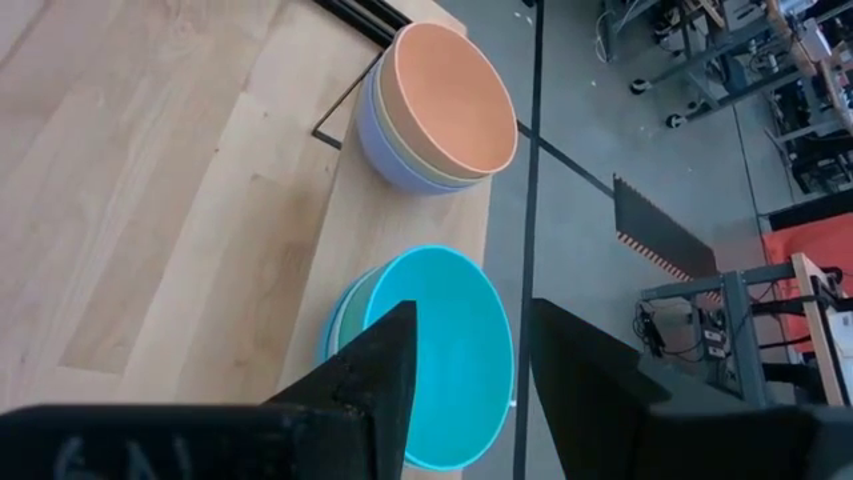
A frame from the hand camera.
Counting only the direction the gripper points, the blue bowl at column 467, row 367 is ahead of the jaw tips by 22.1 cm.
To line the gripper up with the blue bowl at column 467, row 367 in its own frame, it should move 2.3 cm right and 17.9 cm down.
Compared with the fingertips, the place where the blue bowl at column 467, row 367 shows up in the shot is lower.
